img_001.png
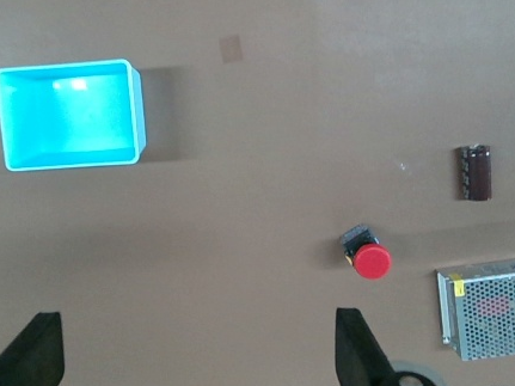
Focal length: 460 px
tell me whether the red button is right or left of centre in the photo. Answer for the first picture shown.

right

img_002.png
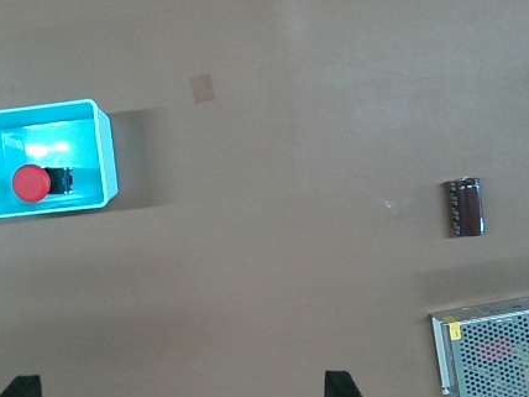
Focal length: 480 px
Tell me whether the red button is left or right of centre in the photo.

left

